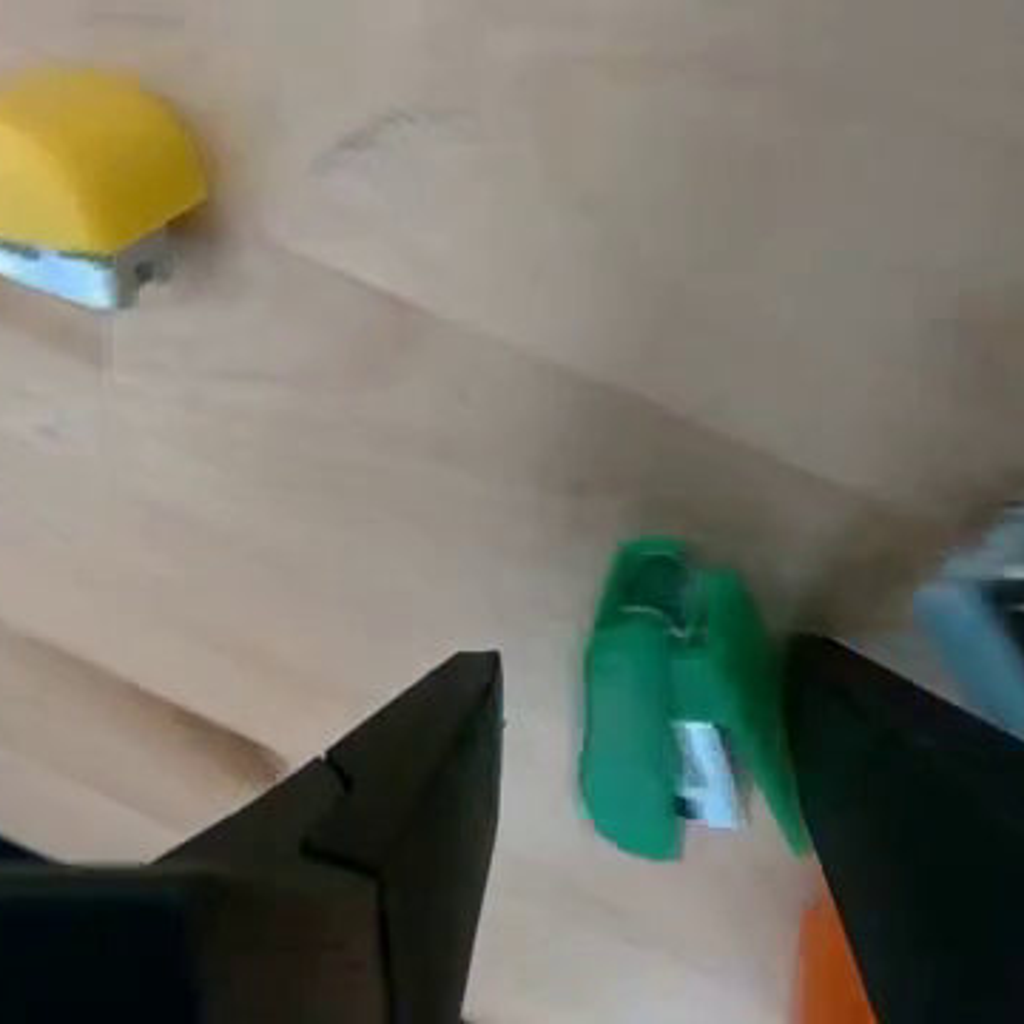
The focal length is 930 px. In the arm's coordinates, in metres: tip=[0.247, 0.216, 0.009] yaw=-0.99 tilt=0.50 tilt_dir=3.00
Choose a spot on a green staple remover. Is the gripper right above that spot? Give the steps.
Green staple remover: at (669, 735)
Going straight down, the gripper lands at: (640, 677)
Offset right in the picture ≈ 0.006 m
Offset up in the picture ≈ 0.000 m
Picture right, in the arm's axes = (cos(yaw), sin(yaw)) = (cos(-0.99), sin(-0.99)) = (0.549, -0.836)
Picture up, in the arm's axes = (-sin(yaw), cos(yaw)) = (0.836, 0.549)
Move = offset right · picture right + offset up · picture up = 0.006 · (0.549, -0.836) + 0.000 · (0.836, 0.549) = (0.003, -0.005) m
New position = tip + move = (0.247, 0.216) + (0.003, -0.005) = (0.250, 0.211) m
Length of the move = √(0.003² + (-0.005)²) = 0.006 m
Lined up (within 0.02 m)? 0.006 < 0.02, so yes
